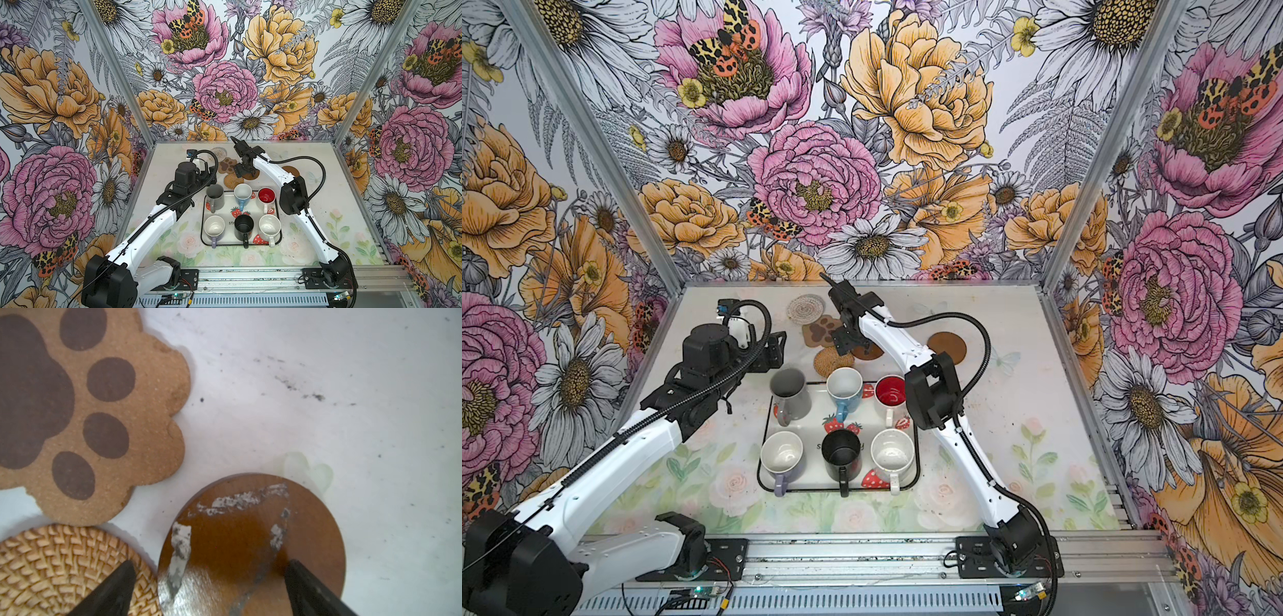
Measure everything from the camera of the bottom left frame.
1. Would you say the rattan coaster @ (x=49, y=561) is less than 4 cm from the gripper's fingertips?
nope
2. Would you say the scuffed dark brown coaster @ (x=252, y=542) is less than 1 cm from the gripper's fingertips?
nope
